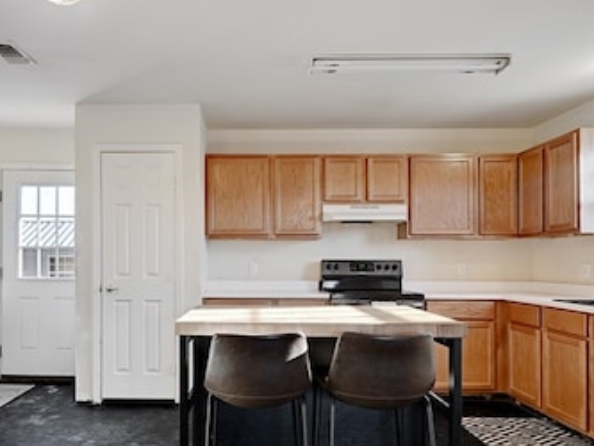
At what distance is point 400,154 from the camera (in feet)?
15.9

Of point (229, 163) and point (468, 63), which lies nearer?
point (468, 63)

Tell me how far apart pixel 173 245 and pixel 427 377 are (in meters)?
2.46

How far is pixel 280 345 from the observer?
2049 mm

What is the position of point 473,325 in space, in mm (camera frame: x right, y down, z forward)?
(1438, 867, 4335)

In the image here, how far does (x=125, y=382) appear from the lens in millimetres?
3852

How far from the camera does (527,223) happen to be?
4.61m

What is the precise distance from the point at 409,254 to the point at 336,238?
719 mm

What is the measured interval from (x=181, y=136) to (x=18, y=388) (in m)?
2.70

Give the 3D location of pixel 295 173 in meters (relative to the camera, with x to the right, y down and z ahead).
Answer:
(-0.04, -0.43, 4.57)

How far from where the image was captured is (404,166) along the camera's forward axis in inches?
184

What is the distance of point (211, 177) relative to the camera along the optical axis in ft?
14.6

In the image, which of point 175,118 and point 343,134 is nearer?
point 175,118

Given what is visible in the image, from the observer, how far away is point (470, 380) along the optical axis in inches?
167

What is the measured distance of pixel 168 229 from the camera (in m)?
4.00

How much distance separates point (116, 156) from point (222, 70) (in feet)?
4.03

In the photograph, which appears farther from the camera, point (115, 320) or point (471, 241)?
point (471, 241)

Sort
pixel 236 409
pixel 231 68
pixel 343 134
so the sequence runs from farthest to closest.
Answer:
pixel 343 134
pixel 231 68
pixel 236 409

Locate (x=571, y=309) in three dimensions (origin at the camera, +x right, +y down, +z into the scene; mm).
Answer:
(1782, 584, 3521)

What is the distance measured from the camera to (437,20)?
2818mm

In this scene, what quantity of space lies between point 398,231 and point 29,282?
3538mm

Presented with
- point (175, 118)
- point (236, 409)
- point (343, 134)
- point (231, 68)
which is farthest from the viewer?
point (343, 134)

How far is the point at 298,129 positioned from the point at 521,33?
2265 millimetres
